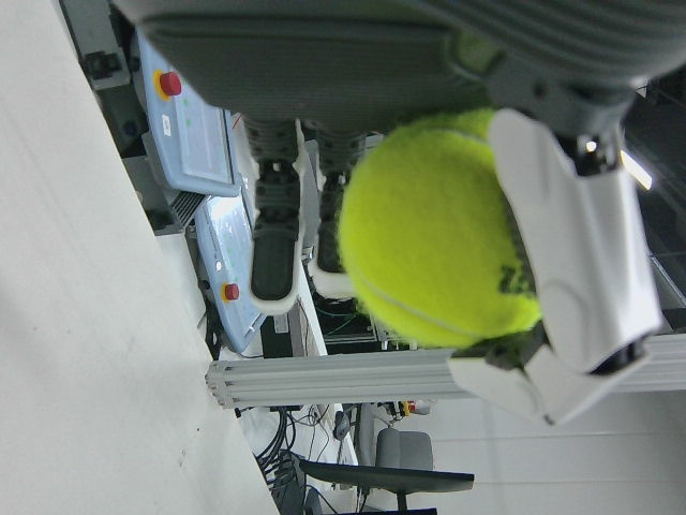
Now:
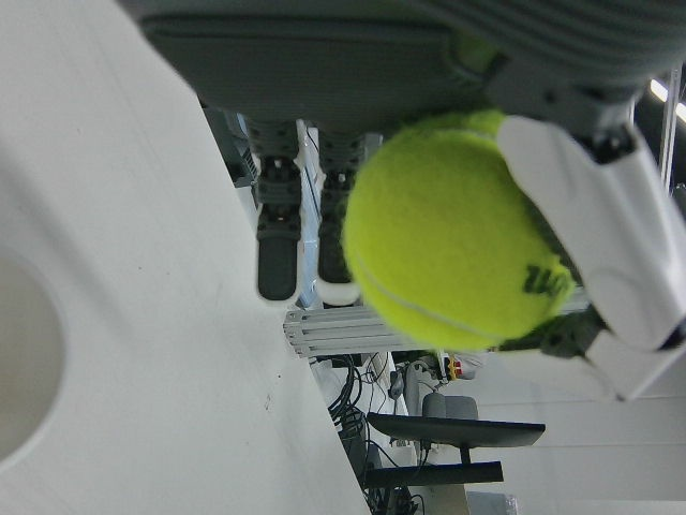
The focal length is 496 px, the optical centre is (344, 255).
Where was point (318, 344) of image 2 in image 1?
[242, 396]
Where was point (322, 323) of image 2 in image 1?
[247, 375]
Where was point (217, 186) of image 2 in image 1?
[135, 238]
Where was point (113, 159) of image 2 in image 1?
[11, 218]
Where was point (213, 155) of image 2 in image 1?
[133, 206]
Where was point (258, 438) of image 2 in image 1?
[169, 496]
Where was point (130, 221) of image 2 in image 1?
[27, 280]
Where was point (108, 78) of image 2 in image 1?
[12, 137]
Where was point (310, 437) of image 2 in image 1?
[232, 490]
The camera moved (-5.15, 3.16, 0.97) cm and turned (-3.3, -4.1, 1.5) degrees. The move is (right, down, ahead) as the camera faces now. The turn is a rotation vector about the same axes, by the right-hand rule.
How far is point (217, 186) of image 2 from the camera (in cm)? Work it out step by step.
Match in image 1: (135, 238)
Lens distortion: small
Without the rotation = (135, 238) rotated by (3.3, 4.1, -1.5) degrees = (174, 215)
Disparity in x = 174 − 217 = -43 px
Pixels from centre = 174 − 344 = -170 px
Depth = (focal length × move right − pixels from centre × move ahead) ÷ disparity = (496 × (-5.15) − (-170) × 0.97) ÷ (-43) = (-2554.4 − (-164.9)) ÷ (-43) = -2389.5 ÷ (-43) = 55.6 cm
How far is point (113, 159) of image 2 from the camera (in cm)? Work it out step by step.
Match in image 1: (11, 218)
Lens distortion: small
Without the rotation = (11, 218) rotated by (3.3, 4.1, -1.5) degrees = (57, 199)
Disparity in x = 57 − 113 = -56 px
Pixels from centre = 57 − 344 = -287 px
Depth = (focal length × move right − pixels from centre × move ahead) ÷ disparity = (496 × (-5.15) − (-287) × 0.97) ÷ (-56) = (-2554.4 − (-278.39)) ÷ (-56) = -2276.01 ÷ (-56) = 40.6 cm
